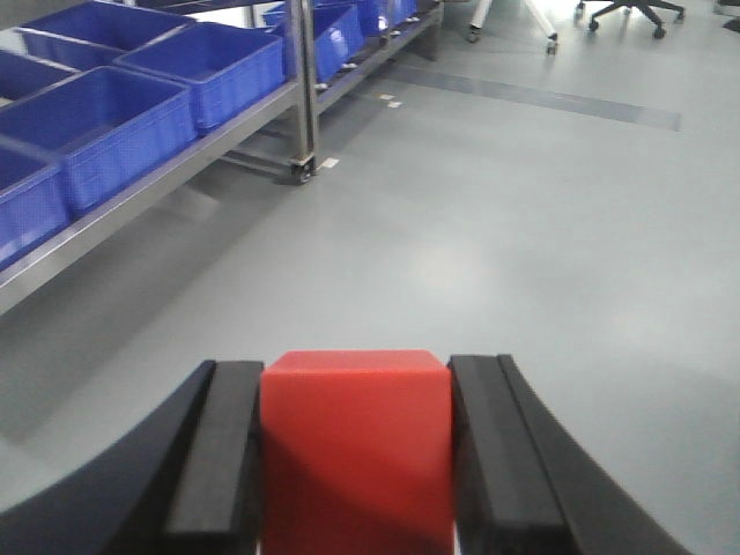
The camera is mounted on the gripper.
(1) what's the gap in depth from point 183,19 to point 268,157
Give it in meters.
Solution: 0.34 metres.
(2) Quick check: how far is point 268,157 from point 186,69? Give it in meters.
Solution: 0.48 metres.
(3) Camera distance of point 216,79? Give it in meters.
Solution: 1.55 metres.
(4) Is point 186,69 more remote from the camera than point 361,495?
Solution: Yes.
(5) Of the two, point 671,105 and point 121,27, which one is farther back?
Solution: Point 671,105.
